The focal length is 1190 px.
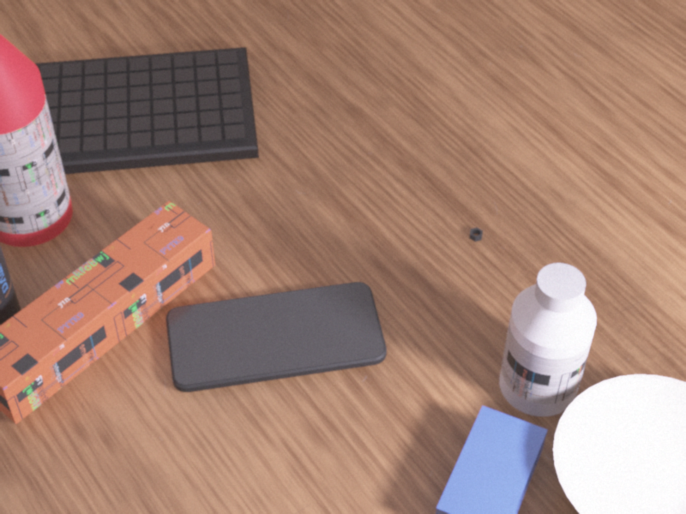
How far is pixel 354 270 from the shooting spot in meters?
0.892

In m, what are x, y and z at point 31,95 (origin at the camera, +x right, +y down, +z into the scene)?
(-0.214, -0.111, 0.816)

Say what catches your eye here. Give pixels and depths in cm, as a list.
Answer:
- bottle (547,343): 74.9 cm

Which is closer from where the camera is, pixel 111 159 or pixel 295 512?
pixel 295 512

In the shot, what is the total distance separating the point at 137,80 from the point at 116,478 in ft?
1.237

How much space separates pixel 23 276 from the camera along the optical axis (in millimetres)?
886

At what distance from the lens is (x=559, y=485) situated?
2.533 ft

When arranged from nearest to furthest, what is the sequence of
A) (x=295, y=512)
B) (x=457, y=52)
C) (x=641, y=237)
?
(x=295, y=512) < (x=641, y=237) < (x=457, y=52)

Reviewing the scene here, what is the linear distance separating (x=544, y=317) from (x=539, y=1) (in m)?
0.461

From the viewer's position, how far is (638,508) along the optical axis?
757 millimetres

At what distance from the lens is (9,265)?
2.932 feet

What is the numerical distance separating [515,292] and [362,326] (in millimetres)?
121

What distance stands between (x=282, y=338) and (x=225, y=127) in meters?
0.216

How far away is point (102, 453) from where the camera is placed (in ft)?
2.579

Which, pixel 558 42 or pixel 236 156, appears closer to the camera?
pixel 236 156

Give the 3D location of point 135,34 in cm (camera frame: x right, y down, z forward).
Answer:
(-18.8, -20.1, 107.4)

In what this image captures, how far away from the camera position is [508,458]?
75.7cm

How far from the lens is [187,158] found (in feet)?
3.142
